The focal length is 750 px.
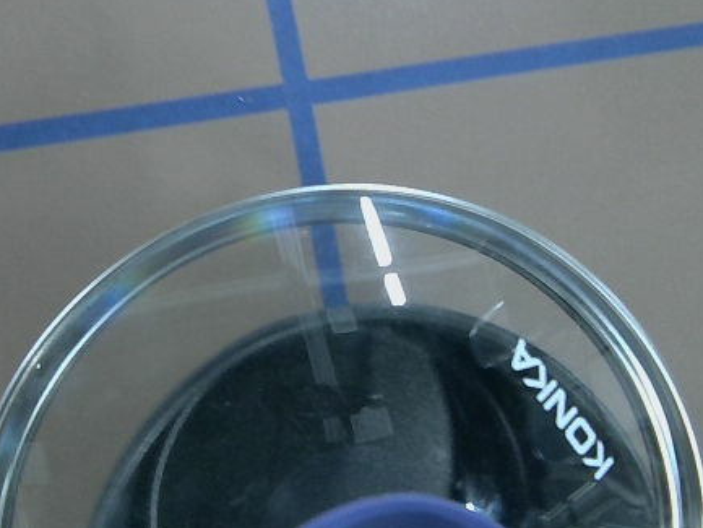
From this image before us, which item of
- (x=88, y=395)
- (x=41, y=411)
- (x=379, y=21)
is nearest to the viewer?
(x=41, y=411)

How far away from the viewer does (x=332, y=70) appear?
0.997 feet

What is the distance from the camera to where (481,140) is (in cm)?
31.4

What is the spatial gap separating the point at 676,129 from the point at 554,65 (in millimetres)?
60

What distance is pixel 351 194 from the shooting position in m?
0.22

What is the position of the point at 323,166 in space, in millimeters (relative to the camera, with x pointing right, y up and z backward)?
(-11, 39, -303)

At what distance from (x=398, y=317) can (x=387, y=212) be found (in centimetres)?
3.7

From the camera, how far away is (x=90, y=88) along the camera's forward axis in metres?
0.29

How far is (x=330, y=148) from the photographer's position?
0.30 metres

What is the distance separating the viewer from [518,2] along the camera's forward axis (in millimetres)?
316

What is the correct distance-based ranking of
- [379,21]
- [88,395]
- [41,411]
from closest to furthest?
1. [41,411]
2. [88,395]
3. [379,21]

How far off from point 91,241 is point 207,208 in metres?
0.05

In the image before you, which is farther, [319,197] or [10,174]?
[10,174]

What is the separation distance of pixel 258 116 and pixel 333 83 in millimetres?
33

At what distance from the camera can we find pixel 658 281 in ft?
1.07

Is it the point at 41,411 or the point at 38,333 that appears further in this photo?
the point at 38,333

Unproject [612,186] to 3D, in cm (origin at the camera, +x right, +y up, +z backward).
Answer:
(11.1, 3.3, -32.3)

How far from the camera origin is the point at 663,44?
1.072 feet

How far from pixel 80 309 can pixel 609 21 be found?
246 mm

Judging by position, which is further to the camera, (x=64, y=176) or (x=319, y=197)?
(x=64, y=176)

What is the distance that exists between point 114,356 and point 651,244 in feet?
0.74

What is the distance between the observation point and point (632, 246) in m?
0.33

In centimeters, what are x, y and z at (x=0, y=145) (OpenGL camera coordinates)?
(-13.4, 4.5, -28.3)
